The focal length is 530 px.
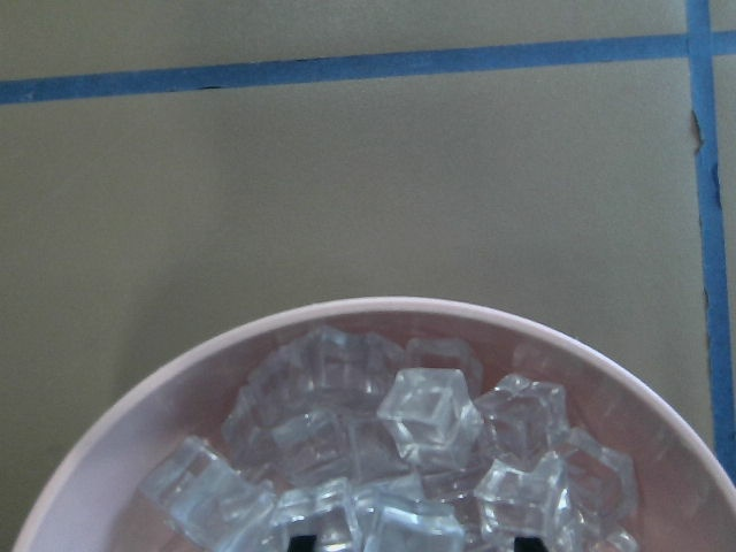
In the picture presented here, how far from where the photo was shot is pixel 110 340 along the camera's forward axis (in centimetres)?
23.0

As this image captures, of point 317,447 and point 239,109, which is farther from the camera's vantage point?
point 239,109

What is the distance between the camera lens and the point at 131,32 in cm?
23.0

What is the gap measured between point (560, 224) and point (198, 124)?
16.3 cm

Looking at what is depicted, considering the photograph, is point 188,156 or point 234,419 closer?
point 234,419

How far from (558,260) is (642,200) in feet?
0.147

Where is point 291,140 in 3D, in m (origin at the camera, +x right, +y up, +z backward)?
(-0.034, 0.058, -0.230)

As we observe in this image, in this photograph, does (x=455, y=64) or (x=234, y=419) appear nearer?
(x=234, y=419)

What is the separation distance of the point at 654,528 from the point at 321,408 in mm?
114

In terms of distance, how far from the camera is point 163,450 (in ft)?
0.574

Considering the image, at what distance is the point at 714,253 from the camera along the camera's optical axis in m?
0.231

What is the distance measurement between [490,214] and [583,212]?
4.0cm

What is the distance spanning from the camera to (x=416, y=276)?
0.231m

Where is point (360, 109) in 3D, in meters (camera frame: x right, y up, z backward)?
(-0.004, 0.071, -0.230)

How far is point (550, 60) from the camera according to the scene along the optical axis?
0.230 m

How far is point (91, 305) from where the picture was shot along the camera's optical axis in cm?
23.0

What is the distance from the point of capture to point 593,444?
175mm

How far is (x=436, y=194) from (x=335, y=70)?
6.9 cm

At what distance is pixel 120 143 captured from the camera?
0.755 ft

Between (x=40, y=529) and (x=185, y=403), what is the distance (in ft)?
0.152

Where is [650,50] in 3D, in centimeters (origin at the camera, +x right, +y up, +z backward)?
(12.2, 9.8, -23.0)
